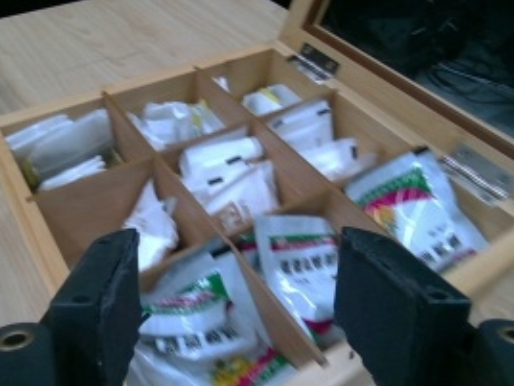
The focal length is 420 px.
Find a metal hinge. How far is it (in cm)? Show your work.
Pixel: (491, 185)
Edge pixels: (449, 156), (508, 195)
Size in the image = √((508 − 449)² + (195 − 156)²) = 71 px
True size ≈ 3.7 cm
Depth = focal length × true size / size in the image = 420 × 3.7 / 71 = 21.9 cm
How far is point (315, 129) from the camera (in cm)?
27.8
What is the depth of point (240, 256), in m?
0.19
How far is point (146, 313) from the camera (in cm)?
17.2
